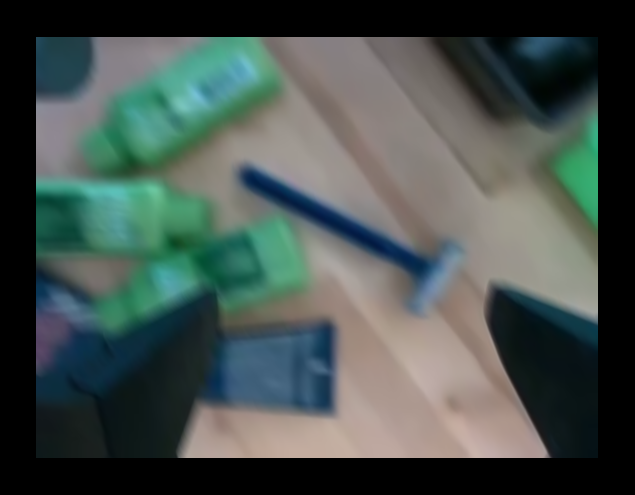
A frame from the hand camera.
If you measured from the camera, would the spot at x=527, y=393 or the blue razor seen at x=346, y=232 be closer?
The spot at x=527, y=393.
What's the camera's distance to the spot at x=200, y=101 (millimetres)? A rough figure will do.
Roughly 187 mm.
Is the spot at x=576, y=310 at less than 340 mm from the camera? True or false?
true
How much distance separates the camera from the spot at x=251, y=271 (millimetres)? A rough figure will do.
It's about 185 mm away.
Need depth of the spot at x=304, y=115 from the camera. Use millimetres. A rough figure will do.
Roughly 212 mm.
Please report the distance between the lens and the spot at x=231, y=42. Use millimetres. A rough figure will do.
About 187 mm.
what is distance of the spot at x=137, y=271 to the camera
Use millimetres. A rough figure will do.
The depth is 188 mm.
